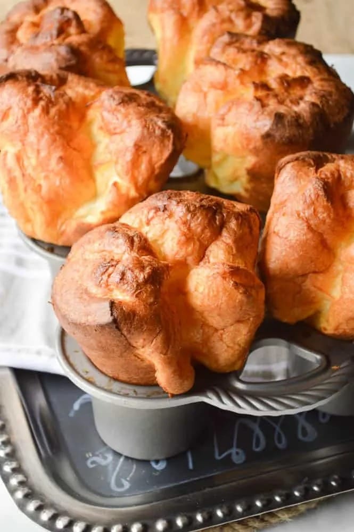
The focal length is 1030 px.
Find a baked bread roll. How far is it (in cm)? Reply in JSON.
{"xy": [165, 289], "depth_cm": 46.1}
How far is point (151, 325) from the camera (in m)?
0.449
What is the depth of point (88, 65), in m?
0.608
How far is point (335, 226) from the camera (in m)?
0.480
